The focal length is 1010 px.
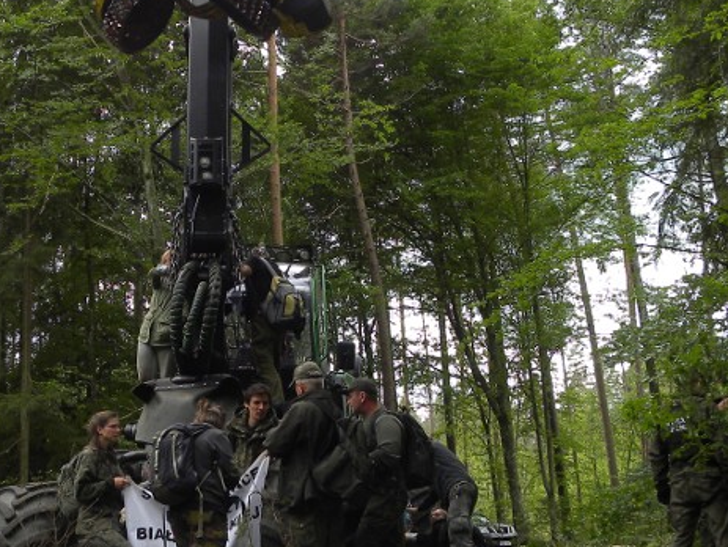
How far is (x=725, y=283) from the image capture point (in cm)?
835

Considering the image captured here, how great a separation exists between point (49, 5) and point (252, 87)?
435 cm

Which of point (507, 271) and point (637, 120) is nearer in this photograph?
point (637, 120)

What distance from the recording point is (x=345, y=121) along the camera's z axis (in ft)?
61.6

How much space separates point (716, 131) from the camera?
41.2 feet

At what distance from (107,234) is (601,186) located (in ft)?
33.0

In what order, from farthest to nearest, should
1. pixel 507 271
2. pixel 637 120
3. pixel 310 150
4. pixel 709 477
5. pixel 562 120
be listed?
pixel 507 271 > pixel 310 150 > pixel 562 120 > pixel 637 120 > pixel 709 477

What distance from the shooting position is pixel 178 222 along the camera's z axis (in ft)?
26.0

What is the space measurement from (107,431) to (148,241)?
27.4ft

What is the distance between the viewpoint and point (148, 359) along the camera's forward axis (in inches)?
318

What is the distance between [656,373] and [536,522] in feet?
59.0

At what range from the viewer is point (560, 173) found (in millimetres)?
19335

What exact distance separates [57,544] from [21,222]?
12.6 meters

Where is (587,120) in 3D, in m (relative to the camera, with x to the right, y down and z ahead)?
(2.78, -1.92, 12.85)

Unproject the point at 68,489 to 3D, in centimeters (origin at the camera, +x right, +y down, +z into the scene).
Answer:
(-210, 153, 704)

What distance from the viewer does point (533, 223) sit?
19409 millimetres

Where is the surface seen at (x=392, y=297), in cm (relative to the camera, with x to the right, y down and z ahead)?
(67, 59, 2467)

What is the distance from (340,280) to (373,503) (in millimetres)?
13150

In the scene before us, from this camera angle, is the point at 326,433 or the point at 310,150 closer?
the point at 326,433

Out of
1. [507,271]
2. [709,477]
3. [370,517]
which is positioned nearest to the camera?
[370,517]

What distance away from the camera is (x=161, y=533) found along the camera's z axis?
711cm

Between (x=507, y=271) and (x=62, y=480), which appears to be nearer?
(x=62, y=480)

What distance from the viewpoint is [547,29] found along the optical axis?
1841 centimetres
